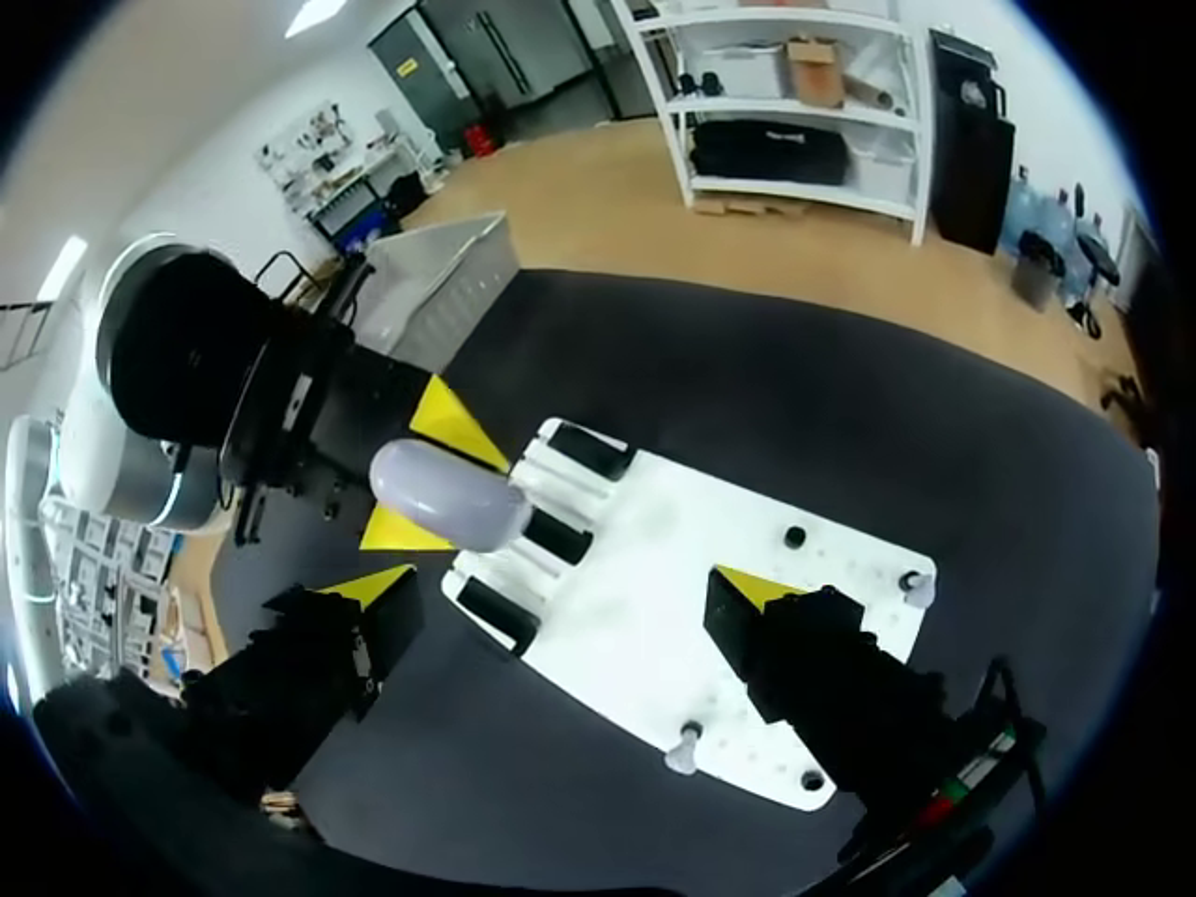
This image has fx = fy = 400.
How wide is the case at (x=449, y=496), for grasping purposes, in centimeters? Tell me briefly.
For the case at (x=449, y=496), the width is 2.4 centimeters.
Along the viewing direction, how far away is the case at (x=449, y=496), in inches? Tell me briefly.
The camera is separated from the case at (x=449, y=496) by 4.3 inches.
